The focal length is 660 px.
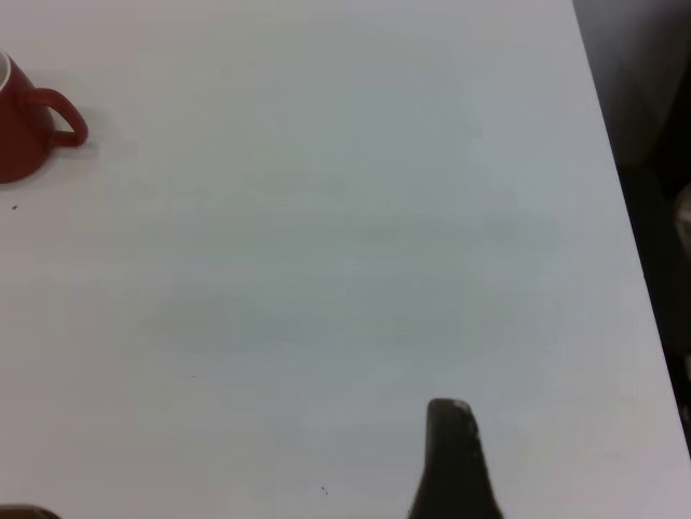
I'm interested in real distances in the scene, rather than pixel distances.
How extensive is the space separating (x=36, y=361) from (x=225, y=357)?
14.0 cm

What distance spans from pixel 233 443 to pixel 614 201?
1.212ft

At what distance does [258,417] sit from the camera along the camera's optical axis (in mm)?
473

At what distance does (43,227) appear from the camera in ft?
1.82

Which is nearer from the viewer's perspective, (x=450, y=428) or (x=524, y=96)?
(x=450, y=428)

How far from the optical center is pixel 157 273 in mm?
532

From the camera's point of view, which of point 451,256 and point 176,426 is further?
point 451,256

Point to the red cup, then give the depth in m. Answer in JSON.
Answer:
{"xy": [21, 136], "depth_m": 0.535}

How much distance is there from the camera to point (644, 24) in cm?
89.7

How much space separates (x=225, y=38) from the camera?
2.171ft

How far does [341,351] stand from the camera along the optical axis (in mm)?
497

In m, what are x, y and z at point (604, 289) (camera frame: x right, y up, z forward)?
(0.208, -0.019, 0.521)

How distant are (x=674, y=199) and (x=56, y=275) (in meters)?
0.75

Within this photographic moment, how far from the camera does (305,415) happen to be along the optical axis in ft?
1.55

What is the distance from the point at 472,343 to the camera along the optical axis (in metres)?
0.50

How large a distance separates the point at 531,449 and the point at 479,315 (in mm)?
106

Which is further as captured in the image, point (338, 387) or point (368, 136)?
point (368, 136)

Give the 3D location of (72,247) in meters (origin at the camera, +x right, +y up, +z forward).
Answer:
(-0.219, 0.015, 0.544)
